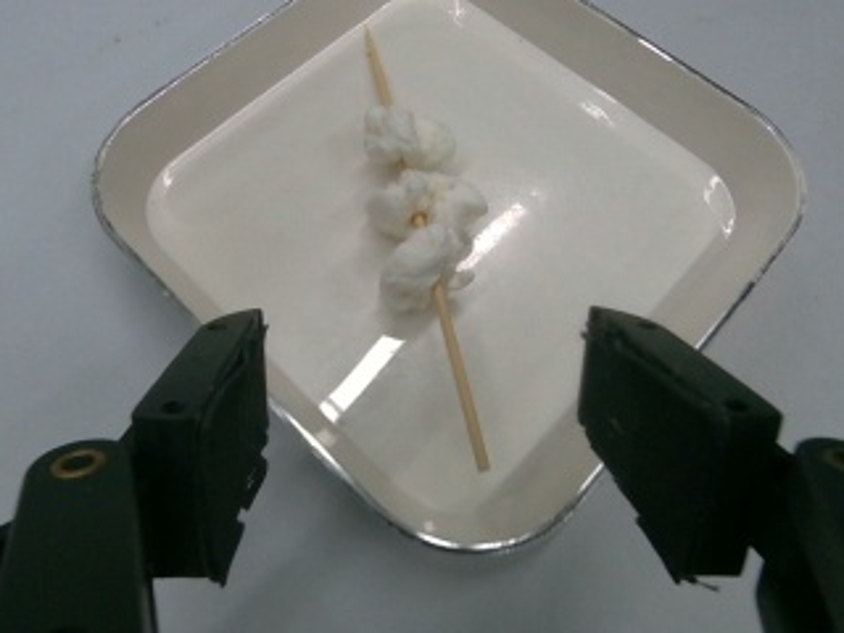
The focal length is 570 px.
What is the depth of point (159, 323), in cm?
15.3
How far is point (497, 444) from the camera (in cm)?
14.0
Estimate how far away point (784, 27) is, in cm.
19.7
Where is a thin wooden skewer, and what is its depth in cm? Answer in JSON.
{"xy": [420, 217], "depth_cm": 15.3}
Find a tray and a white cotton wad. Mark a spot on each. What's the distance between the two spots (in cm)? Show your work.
Tray: at (636, 178), depth: about 17.0 cm
White cotton wad: at (407, 141), depth: about 16.5 cm
Gap across the image: about 6.9 cm
Depth gap = 17.0 - 16.5 = 0.5 cm
Distance = sqrt(gap across the image^2 + depth gap^2) = sqrt(6.9^2 + 0.5^2) = 6.9 cm
